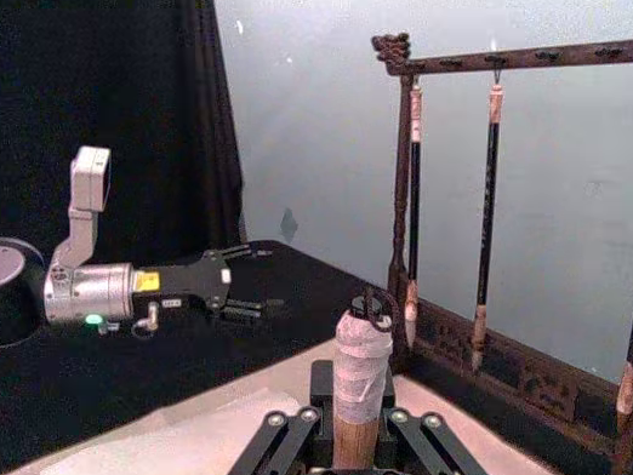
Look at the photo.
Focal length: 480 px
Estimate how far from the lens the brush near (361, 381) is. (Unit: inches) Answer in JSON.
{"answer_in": 4.8}
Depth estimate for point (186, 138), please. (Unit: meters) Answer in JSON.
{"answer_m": 1.082}
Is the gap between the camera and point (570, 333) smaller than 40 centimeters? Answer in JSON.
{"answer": false}
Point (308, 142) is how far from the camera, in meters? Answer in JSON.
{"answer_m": 0.875}
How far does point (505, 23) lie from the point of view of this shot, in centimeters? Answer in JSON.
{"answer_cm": 51.3}
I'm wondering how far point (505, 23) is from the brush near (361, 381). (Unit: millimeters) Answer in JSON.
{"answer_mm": 517}
